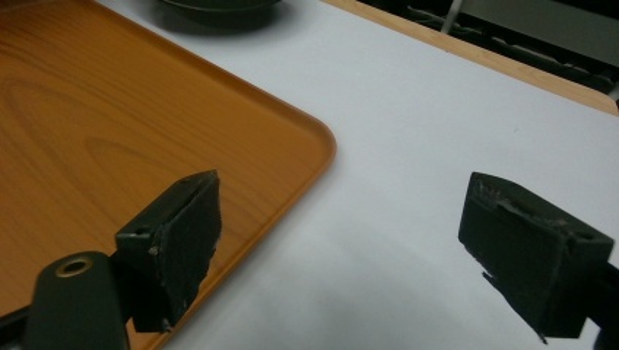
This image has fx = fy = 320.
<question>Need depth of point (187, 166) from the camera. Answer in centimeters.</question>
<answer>22.0 cm</answer>
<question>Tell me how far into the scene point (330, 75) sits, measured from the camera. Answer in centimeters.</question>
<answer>31.8 cm</answer>
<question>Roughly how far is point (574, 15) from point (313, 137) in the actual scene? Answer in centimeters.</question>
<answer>180.9 cm</answer>
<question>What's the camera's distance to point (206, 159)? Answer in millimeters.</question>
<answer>227 mm</answer>
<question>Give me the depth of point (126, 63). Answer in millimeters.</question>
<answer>289 mm</answer>
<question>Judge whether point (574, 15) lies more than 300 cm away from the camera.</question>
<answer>no</answer>
